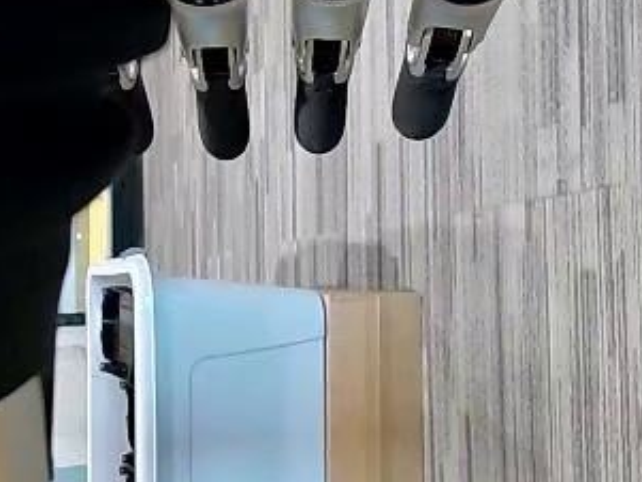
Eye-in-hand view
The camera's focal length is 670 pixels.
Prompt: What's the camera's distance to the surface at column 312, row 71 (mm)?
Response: 167 millimeters.

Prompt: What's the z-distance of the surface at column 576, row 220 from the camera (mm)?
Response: 721 millimeters.

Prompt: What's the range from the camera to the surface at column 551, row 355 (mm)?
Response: 753 millimeters.

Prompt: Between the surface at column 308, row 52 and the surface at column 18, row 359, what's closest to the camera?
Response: The surface at column 18, row 359.

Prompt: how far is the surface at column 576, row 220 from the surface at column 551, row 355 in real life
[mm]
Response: 152 millimeters.

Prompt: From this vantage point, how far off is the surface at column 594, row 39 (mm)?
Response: 698 millimeters.

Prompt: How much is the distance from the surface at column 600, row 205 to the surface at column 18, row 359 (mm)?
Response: 705 millimeters.

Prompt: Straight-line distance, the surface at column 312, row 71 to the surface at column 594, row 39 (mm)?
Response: 621 millimeters.

